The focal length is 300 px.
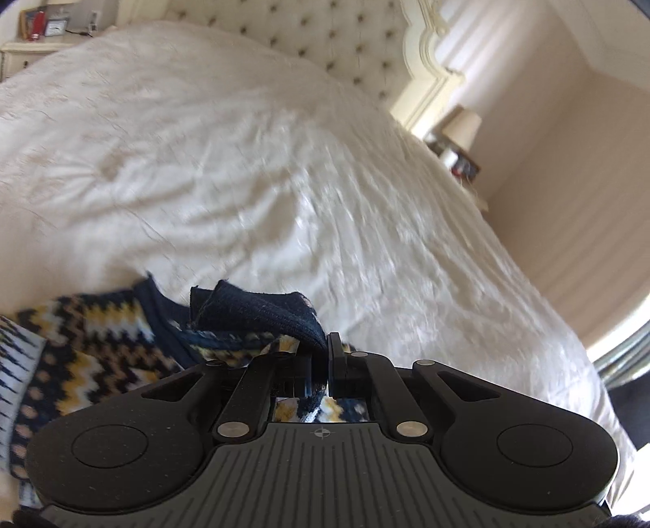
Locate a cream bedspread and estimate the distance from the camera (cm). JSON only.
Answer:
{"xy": [202, 163], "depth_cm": 43.7}

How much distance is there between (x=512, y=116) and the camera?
121.6 cm

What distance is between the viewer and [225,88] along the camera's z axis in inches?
25.71

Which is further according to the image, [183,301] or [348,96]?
[348,96]

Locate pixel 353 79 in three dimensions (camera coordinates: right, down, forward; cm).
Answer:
(13.0, -79.1, 106.8)

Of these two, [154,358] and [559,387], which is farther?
[559,387]

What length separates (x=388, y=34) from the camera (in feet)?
3.049

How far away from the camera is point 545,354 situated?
1.409ft

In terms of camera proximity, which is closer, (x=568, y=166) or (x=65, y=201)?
(x=65, y=201)

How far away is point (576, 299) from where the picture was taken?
3.533 ft

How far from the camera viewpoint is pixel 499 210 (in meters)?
1.535

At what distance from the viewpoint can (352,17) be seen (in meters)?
0.867

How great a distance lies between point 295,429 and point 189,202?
0.373 meters

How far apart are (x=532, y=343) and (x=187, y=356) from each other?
1.764ft

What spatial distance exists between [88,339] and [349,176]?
600 millimetres

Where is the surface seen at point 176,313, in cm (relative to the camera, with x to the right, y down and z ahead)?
(-13.4, 3.9, 25.6)

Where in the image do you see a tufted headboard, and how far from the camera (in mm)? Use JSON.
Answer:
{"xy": [325, 33], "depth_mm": 914}

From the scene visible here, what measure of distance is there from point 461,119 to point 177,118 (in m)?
1.323

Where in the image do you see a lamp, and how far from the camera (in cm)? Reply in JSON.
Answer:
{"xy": [461, 130], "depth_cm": 128.3}

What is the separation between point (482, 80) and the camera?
43.63 inches
